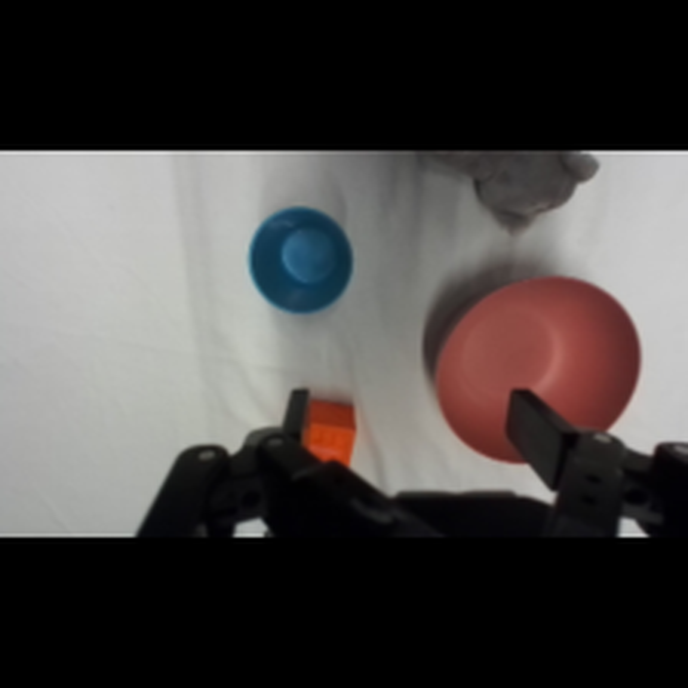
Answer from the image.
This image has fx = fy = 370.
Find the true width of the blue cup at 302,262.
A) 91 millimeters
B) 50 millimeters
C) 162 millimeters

A)

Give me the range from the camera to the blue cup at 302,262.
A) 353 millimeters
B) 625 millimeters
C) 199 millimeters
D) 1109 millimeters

A)

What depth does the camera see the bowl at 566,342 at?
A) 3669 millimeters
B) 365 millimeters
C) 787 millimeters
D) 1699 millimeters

B)

